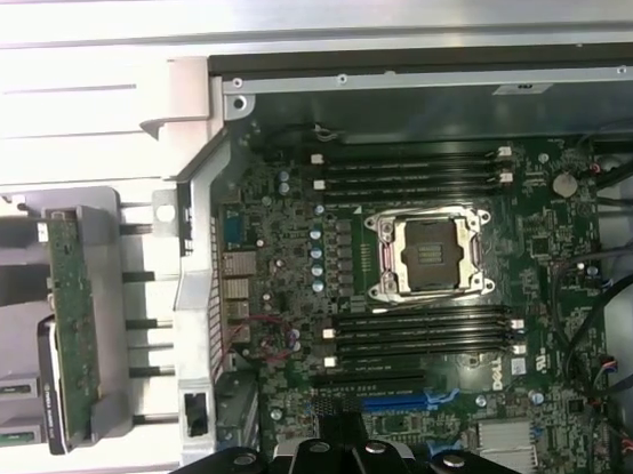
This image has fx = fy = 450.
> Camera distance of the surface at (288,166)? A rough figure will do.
36 centimetres
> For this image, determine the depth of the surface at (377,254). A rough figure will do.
36 centimetres
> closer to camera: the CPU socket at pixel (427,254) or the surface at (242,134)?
the surface at (242,134)
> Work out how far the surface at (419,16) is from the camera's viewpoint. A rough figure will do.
39 centimetres
